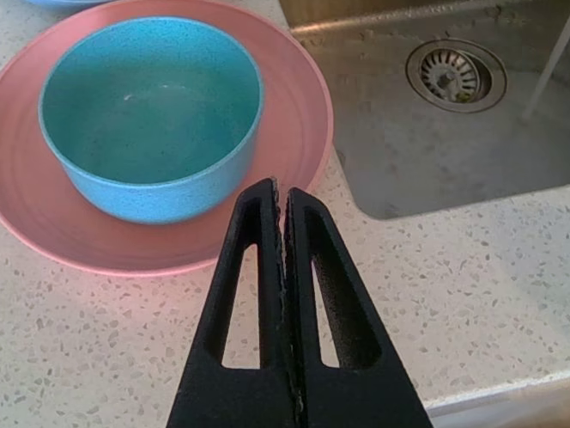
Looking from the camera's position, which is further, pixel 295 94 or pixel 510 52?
pixel 510 52

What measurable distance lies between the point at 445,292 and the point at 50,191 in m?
0.217

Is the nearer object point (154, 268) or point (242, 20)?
point (154, 268)

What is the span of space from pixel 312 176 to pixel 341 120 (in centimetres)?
37.2

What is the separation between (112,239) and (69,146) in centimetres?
5.5

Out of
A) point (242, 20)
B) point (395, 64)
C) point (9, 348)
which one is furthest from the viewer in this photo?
point (395, 64)

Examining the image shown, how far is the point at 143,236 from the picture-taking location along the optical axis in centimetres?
28.6

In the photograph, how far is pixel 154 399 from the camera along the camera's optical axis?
25.7 centimetres

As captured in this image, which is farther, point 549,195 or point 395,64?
point 395,64

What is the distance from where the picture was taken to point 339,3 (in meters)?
0.696

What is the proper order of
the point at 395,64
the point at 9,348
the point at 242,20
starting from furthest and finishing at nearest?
the point at 395,64, the point at 242,20, the point at 9,348

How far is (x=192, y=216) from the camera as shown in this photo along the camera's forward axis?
292 mm

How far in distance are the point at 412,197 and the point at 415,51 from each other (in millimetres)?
215

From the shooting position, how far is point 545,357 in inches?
11.21

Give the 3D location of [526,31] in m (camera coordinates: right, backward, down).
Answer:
(0.299, -0.741, -0.228)

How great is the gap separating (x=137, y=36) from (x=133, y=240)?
0.116 m

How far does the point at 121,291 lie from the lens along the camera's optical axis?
28.5cm

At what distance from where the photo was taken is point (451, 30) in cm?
73.6

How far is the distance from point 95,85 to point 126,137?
34 mm

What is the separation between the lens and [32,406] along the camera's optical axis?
25.0 centimetres

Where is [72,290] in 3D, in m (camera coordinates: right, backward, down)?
(-0.112, -0.282, 0.040)

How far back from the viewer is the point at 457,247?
0.313m

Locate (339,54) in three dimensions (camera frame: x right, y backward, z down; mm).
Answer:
(65, -704, -196)
